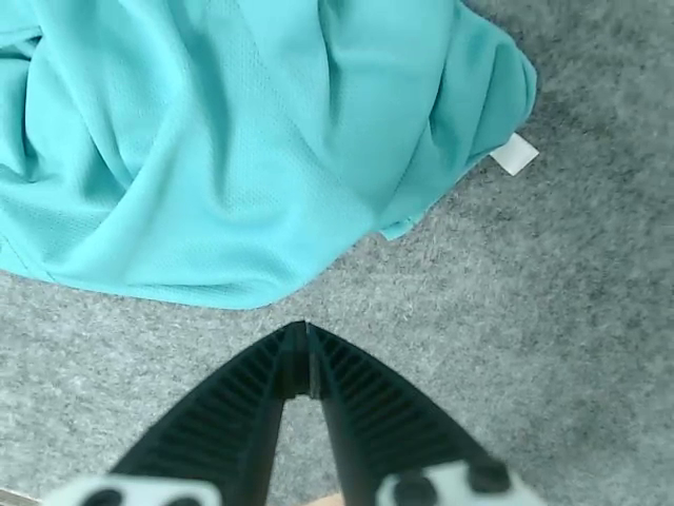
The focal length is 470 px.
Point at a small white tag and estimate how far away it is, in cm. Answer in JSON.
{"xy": [513, 155], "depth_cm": 17.7}
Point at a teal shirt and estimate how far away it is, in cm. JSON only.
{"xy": [200, 150], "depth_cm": 15.8}
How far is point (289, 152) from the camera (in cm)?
16.7
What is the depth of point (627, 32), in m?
0.174
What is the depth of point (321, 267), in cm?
18.7
